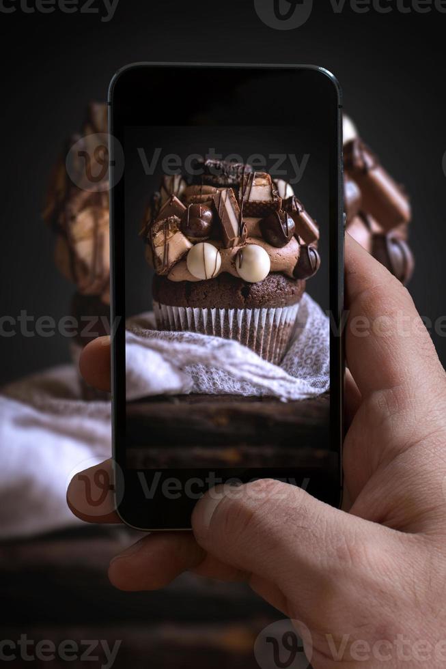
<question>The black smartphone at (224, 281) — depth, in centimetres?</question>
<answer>24.4 cm</answer>
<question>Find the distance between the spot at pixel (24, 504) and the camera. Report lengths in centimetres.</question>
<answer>35.1 cm</answer>
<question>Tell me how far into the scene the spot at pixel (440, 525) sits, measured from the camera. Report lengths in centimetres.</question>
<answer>20.8 cm</answer>
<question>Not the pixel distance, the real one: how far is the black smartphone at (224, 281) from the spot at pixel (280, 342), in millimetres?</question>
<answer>23 mm</answer>
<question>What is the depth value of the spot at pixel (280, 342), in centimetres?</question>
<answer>24.9 cm</answer>
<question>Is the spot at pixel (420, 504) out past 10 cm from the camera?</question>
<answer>yes</answer>
